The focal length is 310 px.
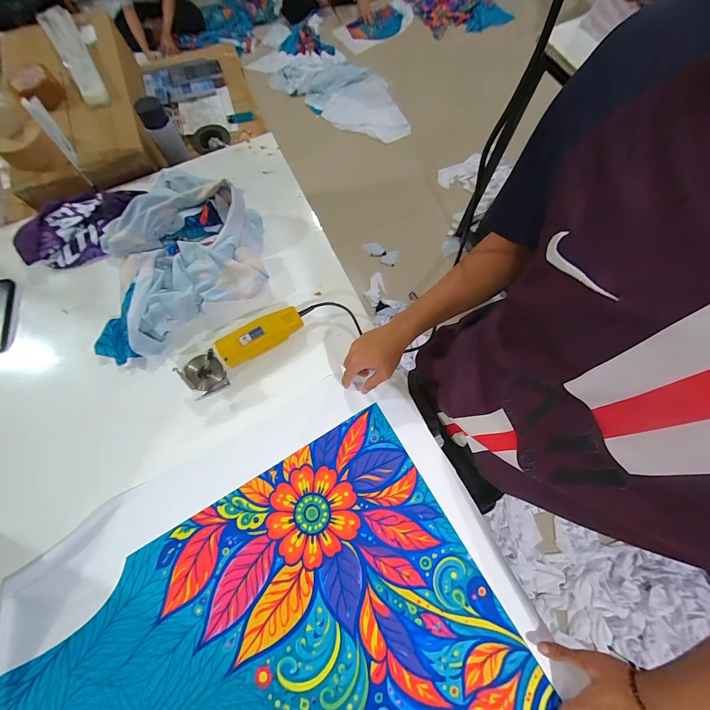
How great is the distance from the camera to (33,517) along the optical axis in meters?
0.54

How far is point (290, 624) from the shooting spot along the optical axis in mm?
481

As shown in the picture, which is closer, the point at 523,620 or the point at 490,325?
the point at 490,325

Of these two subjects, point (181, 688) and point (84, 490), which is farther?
point (84, 490)

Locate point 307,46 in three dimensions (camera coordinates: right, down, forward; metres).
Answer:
(-0.315, -2.063, 2.042)

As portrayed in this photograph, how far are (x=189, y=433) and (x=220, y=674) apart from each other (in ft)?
1.22

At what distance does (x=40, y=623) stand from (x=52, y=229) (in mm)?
763

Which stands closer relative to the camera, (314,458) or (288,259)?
(314,458)

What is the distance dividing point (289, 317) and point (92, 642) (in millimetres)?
606

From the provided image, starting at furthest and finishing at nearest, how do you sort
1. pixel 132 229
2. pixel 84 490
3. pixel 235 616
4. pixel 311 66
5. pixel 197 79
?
pixel 311 66 > pixel 197 79 > pixel 132 229 > pixel 84 490 > pixel 235 616

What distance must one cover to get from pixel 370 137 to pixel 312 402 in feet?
6.51

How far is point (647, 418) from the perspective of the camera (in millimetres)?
203

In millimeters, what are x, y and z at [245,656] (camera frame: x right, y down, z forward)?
(-168, 465, 470)

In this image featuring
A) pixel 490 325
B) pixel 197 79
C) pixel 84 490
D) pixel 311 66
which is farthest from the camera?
pixel 311 66

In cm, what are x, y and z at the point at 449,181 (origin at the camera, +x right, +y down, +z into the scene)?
(53.0, -96.9, 170.9)

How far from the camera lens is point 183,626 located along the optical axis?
1.595 ft

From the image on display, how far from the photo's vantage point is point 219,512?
53.4 cm

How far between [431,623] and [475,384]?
0.39 metres

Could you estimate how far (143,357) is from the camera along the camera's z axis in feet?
2.03

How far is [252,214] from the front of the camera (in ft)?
2.31

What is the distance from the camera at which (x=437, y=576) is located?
19.74 inches

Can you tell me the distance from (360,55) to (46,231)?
2.09 metres

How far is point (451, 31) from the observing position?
70.78 inches
